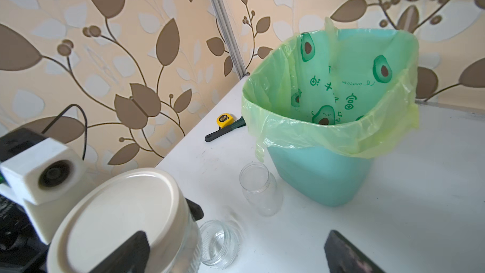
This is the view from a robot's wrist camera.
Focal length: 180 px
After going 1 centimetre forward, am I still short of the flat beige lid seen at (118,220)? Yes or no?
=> yes
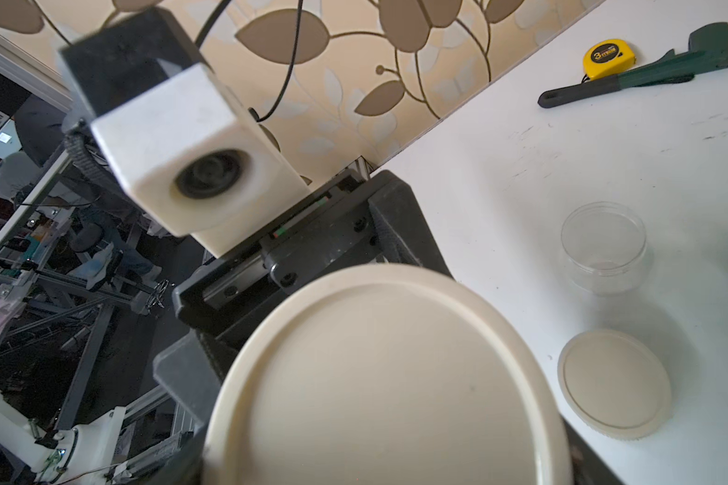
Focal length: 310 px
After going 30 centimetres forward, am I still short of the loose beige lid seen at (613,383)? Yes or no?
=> no
